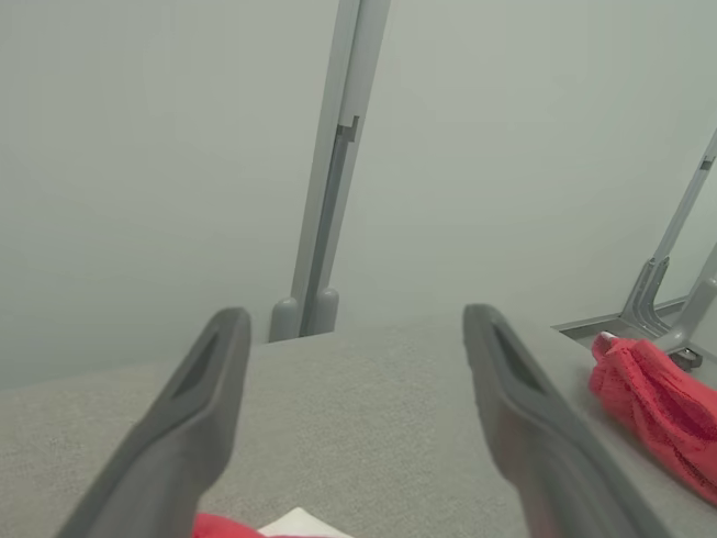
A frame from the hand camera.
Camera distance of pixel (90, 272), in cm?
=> Maybe 59.0 cm.
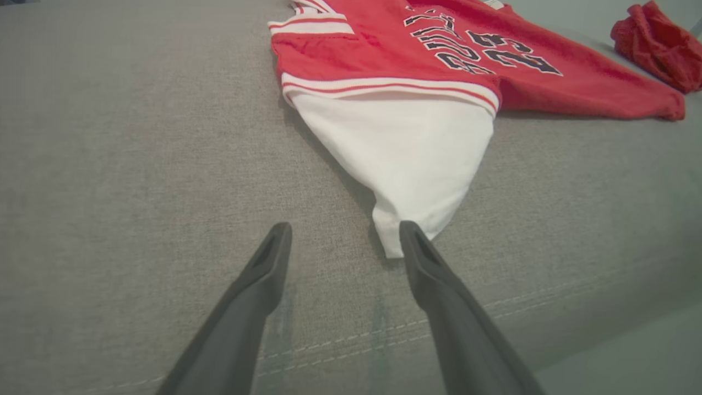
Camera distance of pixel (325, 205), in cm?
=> Maybe 14.5 cm.
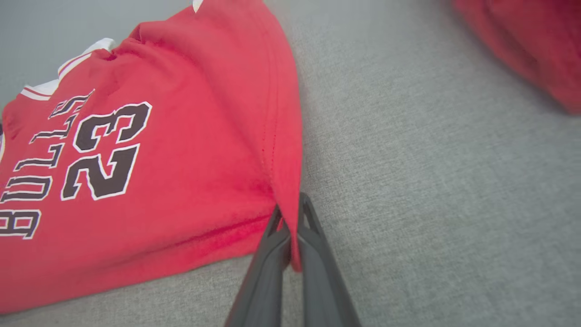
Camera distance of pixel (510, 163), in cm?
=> Maybe 9.7 cm.
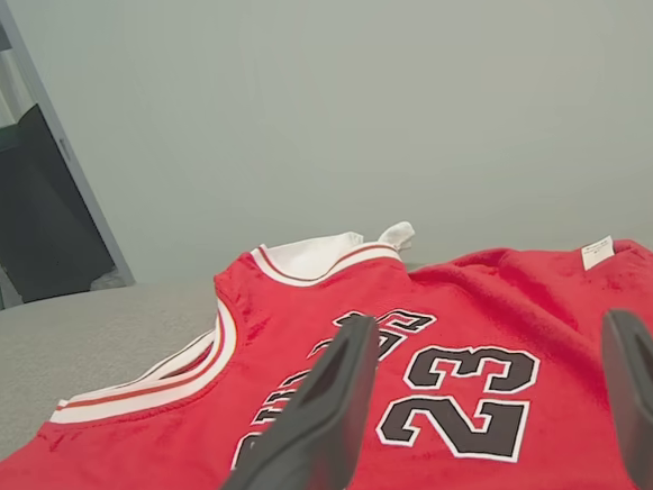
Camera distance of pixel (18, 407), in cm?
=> Maybe 45.3 cm.
